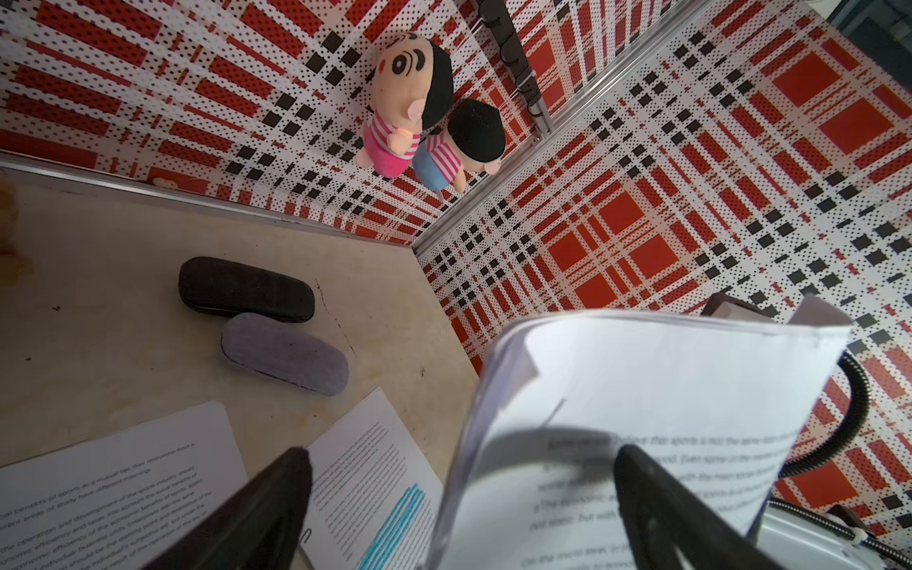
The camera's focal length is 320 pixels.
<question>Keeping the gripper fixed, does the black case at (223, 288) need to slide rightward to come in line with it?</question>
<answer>yes</answer>
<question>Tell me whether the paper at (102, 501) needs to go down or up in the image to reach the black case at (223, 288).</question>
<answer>up</answer>
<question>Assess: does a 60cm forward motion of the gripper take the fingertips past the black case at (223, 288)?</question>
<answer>yes</answer>
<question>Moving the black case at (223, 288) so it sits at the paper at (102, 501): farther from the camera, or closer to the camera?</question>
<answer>closer</answer>
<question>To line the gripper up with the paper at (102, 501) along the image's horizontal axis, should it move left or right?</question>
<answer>left</answer>
